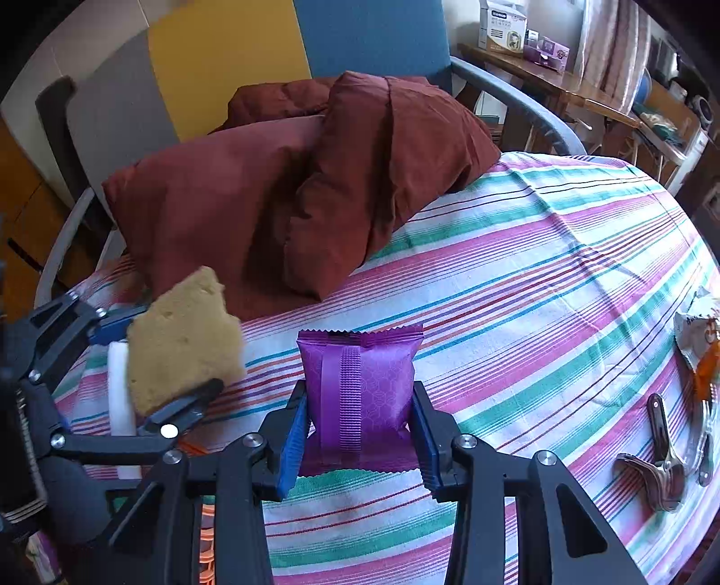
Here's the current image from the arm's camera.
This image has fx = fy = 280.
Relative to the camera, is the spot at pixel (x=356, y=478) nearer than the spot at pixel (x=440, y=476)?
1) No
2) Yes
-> 1
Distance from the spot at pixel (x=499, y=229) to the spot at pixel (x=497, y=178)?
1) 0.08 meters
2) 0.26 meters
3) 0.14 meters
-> 1
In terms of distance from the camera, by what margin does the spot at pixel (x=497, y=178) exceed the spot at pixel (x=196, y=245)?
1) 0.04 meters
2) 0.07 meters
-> 2
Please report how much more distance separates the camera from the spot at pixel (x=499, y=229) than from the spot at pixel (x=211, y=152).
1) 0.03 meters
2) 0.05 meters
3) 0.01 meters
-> 2
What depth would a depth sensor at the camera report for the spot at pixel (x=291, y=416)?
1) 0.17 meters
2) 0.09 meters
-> 2
